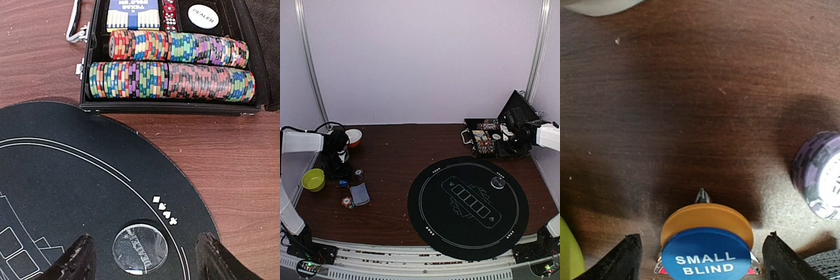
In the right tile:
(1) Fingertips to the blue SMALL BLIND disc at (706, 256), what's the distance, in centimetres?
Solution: 0.9 centimetres.
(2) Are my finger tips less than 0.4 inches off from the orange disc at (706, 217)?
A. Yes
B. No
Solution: B.
